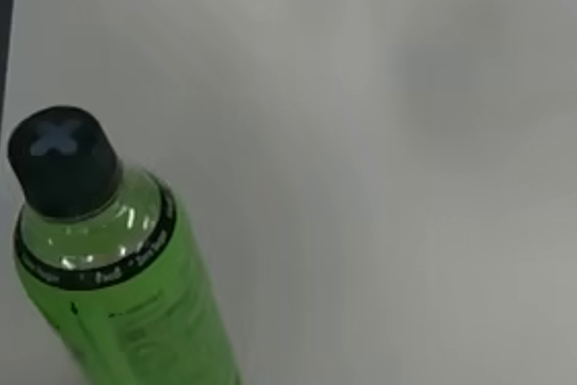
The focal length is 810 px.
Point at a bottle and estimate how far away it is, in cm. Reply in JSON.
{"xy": [117, 265], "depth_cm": 26.9}
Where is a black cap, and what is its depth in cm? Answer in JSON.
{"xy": [62, 164], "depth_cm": 24.2}
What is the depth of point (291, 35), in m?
0.57
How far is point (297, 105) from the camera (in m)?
0.53
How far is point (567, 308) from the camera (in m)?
0.44
